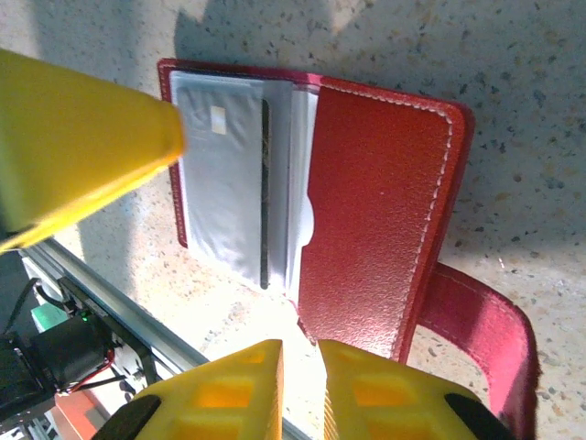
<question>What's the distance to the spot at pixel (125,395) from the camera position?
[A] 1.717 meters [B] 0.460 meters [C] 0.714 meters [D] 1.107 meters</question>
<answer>B</answer>
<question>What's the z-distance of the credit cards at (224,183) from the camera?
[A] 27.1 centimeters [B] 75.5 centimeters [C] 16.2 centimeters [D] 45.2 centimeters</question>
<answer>C</answer>
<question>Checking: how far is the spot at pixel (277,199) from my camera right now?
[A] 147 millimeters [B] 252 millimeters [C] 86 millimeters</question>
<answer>A</answer>
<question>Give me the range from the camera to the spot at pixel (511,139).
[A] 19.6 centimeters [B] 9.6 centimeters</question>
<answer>B</answer>
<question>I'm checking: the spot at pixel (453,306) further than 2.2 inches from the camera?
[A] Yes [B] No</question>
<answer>A</answer>
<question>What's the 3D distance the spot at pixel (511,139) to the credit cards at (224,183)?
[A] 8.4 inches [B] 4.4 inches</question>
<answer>B</answer>
